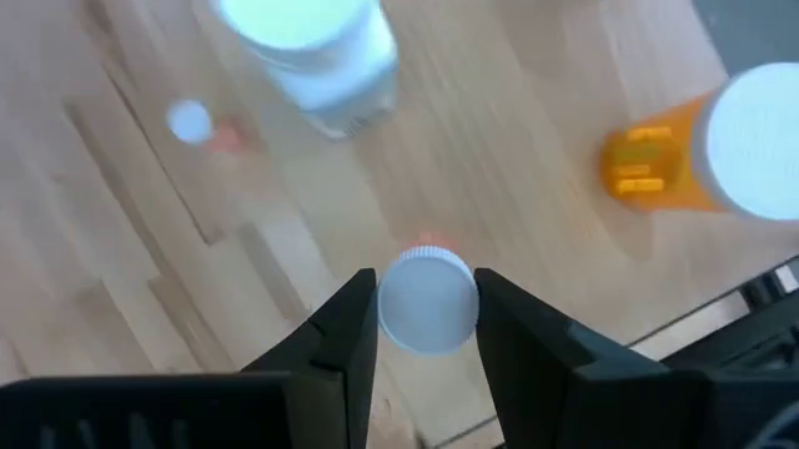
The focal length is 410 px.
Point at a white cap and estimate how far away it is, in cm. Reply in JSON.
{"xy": [428, 299], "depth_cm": 9.8}
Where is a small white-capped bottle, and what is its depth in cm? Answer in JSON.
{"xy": [320, 41], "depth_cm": 10.0}
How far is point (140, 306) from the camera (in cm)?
32.9
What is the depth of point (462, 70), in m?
0.184
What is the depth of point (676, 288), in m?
0.189
